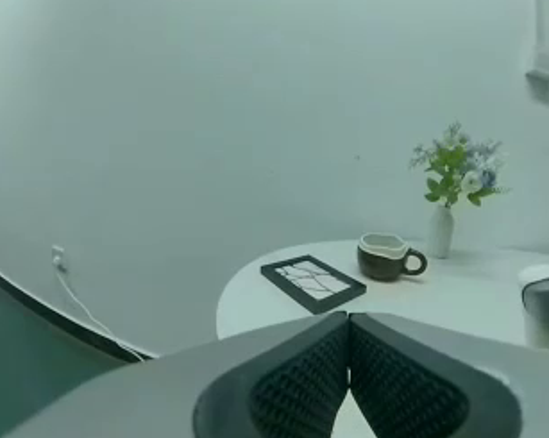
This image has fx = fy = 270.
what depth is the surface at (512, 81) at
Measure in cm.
50.9

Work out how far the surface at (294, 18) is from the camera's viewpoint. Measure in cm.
64.4

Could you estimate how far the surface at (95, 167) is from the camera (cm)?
94.7

